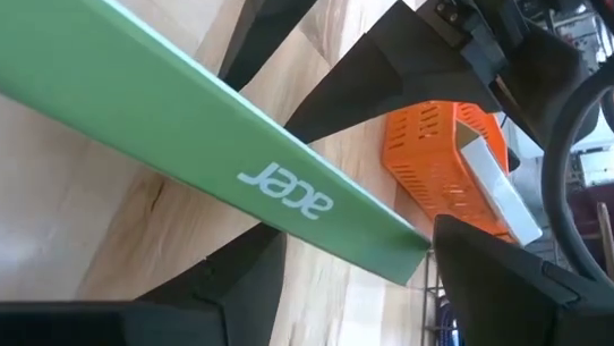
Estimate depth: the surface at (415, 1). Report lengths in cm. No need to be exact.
37 cm
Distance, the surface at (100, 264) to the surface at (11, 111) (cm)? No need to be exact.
5 cm
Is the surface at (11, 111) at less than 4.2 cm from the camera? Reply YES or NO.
NO
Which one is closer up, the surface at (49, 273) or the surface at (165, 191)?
the surface at (49, 273)
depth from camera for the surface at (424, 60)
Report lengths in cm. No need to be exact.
12 cm
